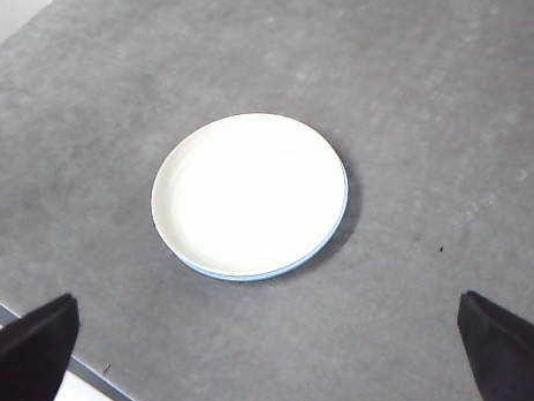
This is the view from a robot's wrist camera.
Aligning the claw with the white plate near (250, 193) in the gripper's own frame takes 1.9 centimetres left and 13.9 centimetres down.
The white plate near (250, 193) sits 44.0 centimetres from the gripper's fingertips.
